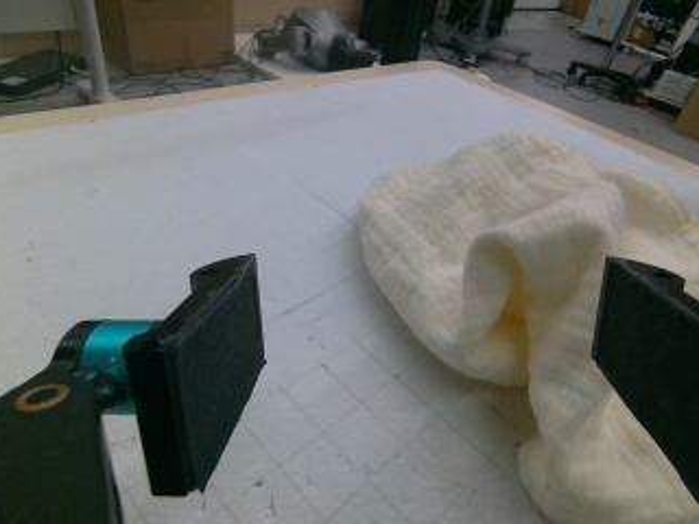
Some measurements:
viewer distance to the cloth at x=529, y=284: 16 centimeters
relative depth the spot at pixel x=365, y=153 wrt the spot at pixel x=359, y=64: -196 centimeters
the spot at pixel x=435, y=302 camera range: 19 centimeters
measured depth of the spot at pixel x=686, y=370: 7 centimeters
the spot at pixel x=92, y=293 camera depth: 21 centimeters
